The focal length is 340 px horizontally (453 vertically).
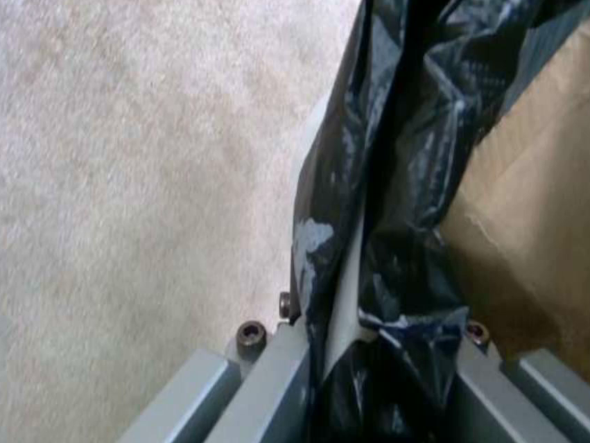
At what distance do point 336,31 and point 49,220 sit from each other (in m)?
0.61

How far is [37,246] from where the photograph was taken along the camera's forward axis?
0.34 metres

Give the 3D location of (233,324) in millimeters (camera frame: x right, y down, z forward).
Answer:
(-89, 111, 492)

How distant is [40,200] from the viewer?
13.59 inches

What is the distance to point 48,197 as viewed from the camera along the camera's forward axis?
0.35m

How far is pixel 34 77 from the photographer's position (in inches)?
13.82

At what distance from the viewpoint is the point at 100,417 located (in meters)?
0.37

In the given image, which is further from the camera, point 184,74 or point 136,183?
point 184,74

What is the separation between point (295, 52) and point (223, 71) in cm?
17.7

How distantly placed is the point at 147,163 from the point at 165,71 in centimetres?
9.6

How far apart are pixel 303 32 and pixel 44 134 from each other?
458 millimetres

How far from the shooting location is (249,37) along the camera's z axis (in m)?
0.55

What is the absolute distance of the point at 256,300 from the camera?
0.53 meters

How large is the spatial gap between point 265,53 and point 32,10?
31.6 cm

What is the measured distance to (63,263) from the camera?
35.4 centimetres

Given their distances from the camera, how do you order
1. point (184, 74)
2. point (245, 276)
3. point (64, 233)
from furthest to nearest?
point (245, 276) → point (184, 74) → point (64, 233)

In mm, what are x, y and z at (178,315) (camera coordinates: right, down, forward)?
(-148, 90, 435)

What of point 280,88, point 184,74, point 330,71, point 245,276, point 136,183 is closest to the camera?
point 136,183

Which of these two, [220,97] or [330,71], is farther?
[330,71]

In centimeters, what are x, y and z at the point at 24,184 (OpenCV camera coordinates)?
(-26.3, -2.7, 33.8)

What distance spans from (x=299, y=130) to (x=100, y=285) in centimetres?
37.3

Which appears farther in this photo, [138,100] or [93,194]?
[138,100]

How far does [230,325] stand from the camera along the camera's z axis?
0.49 meters
